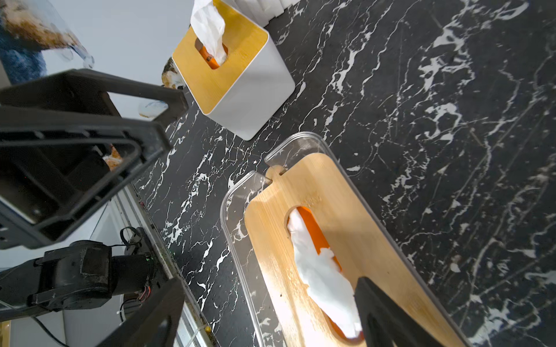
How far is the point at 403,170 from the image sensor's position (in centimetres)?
21.3

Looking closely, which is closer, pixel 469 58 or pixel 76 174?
pixel 76 174

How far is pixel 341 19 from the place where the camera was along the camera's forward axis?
306 mm

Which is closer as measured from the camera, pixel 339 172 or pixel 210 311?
pixel 339 172

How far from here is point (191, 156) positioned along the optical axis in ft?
1.383

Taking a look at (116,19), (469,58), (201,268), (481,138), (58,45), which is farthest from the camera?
(116,19)

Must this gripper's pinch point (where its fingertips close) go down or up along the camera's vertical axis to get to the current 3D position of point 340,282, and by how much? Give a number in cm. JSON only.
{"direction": "down", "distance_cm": 2.2}

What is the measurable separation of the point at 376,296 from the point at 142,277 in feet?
1.396

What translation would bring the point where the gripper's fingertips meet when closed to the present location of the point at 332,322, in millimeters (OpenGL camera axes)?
(47, -53, -52)

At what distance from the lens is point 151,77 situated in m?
0.524

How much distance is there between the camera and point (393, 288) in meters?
0.131

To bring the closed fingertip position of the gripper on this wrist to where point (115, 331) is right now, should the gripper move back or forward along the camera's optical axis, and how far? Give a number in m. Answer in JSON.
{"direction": "back", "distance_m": 0.031}

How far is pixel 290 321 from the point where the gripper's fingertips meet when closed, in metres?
0.093

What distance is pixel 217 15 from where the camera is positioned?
234 mm

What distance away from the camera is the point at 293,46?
346 mm

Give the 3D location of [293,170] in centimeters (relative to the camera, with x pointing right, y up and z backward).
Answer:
(2.4, 0.5, -19.7)

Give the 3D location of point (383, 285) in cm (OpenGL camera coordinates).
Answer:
(7.9, -7.1, -13.4)

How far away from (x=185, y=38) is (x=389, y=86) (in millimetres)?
354

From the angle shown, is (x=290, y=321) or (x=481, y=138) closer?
(x=290, y=321)

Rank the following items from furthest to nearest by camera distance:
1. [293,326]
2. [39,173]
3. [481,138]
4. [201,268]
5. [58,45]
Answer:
[58,45] > [201,268] > [481,138] > [293,326] > [39,173]

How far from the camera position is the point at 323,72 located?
0.300 meters

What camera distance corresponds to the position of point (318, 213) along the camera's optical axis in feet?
0.562

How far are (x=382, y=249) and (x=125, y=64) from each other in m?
0.626

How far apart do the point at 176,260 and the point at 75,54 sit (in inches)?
18.02

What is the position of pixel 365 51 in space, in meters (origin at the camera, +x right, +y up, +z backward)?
(0.134, 0.162, -0.272)

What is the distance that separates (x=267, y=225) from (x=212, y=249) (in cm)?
17.6

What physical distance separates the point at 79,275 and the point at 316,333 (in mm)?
336
